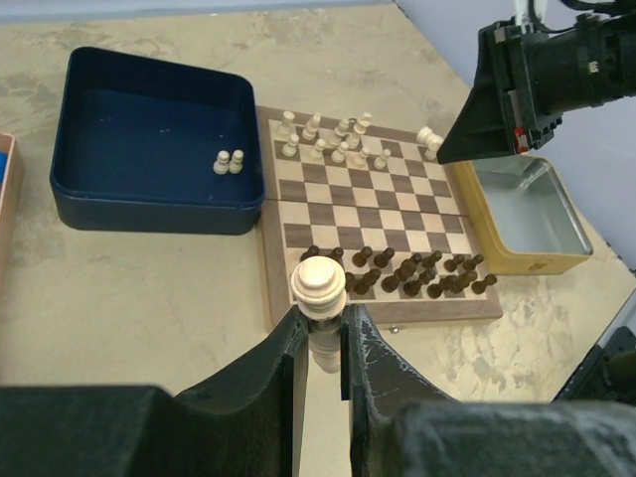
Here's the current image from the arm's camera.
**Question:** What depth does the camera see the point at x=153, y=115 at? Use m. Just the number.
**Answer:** 0.508

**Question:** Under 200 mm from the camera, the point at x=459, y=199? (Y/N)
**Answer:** N

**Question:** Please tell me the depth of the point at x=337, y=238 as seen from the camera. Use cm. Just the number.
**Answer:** 47.8

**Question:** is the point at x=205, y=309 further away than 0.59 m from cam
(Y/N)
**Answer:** N

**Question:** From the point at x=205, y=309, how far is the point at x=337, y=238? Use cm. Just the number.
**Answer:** 15.9

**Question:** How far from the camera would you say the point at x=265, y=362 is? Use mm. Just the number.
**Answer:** 93

